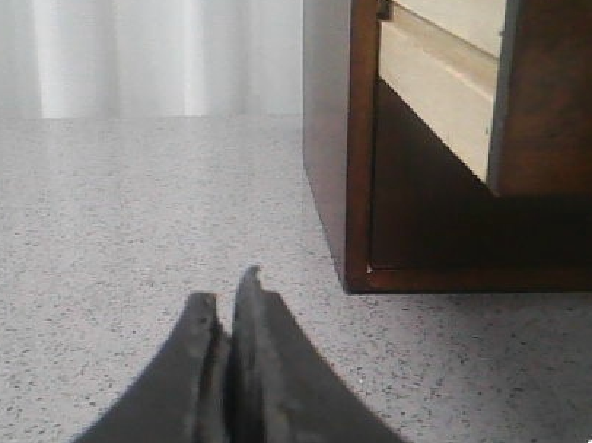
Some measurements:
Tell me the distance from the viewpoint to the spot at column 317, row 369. Somewhere near 0.095 metres.
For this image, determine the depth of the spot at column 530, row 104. About 0.184 metres from the camera.
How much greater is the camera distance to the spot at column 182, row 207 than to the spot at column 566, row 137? It's 0.320 metres farther away.
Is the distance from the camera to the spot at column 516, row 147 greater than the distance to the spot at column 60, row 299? No
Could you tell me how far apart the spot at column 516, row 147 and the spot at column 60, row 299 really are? Roughly 0.267 metres in a straight line.
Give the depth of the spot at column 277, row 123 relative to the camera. I'd say 0.748 metres.
